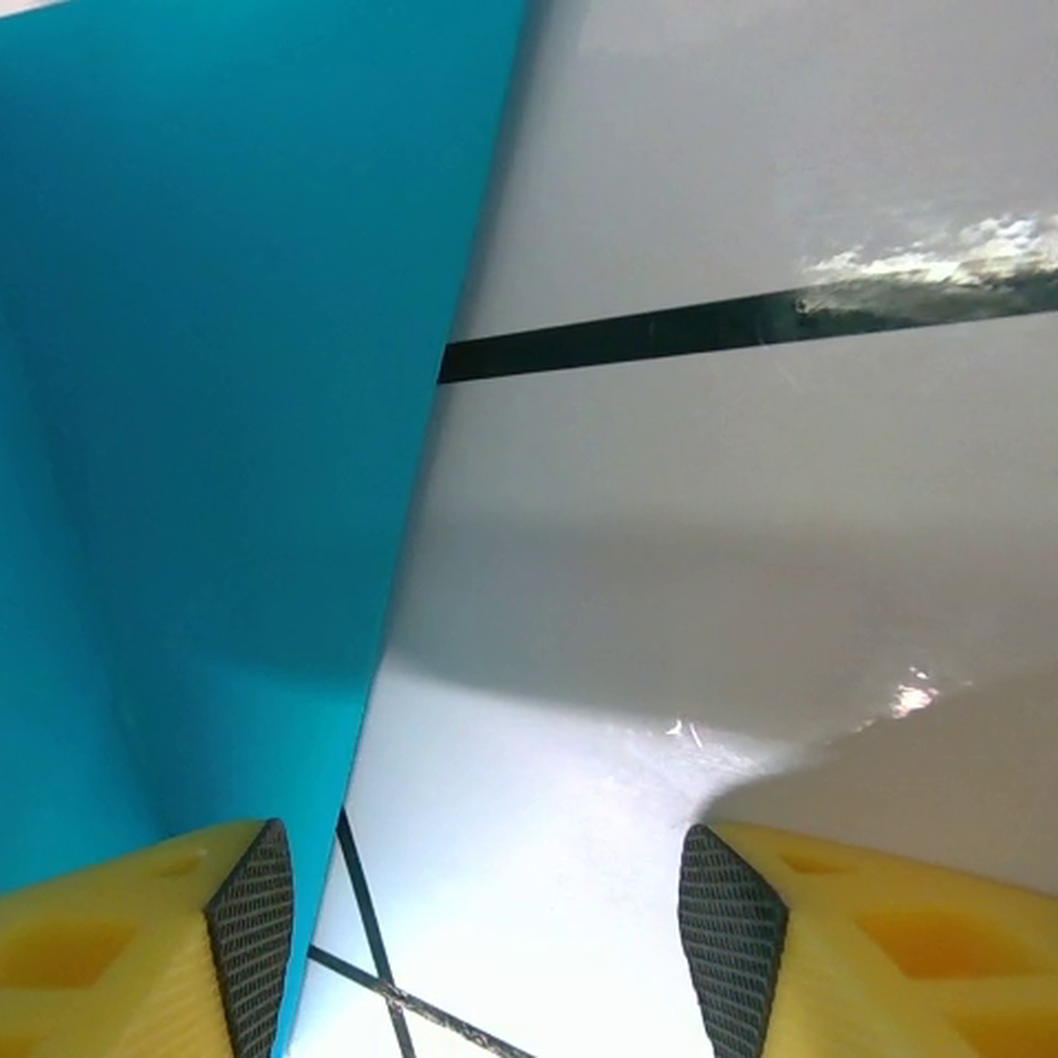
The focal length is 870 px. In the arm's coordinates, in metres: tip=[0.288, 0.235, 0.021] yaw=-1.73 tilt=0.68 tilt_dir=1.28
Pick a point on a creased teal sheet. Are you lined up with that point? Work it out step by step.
Creased teal sheet: pixel (120, 258)
Spot straight below the gripper: (560, 799)
Offset right in the picture ~ -0.059 m
Offset up in the picture ~ 0.060 m
Picture right, in the arm's axes = (cos(yaw), sin(yaw)) = (cos(-1.73), sin(-1.73)) = (-0.159, -0.987)
Picture up, in the arm's axes = (-sin(yaw), cos(yaw)) = (0.987, -0.159)
Move = offset right * picture right + offset up * picture up = -0.059 * (-0.159, -0.987) + 0.060 * (0.987, -0.159) = (0.069, 0.049) m
Target = tip + move = (0.288, 0.235) + (0.069, 0.049) = (0.357, 0.284) m
Length of the move = sqrt(0.069**2 + 0.049**2) = 0.085 m
Lined up (within 0.02 m)? 0.085 >= 0.02, so no
